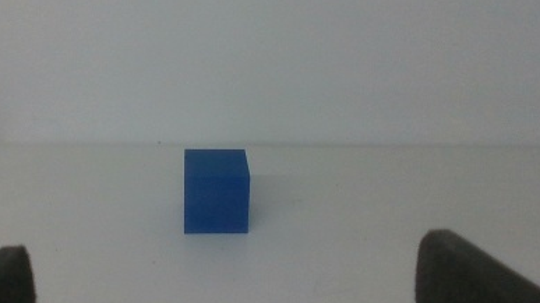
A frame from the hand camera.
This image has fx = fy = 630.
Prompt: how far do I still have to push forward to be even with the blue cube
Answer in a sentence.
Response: The gripper's remaining advance to be level with the blue cube is 326 millimeters.

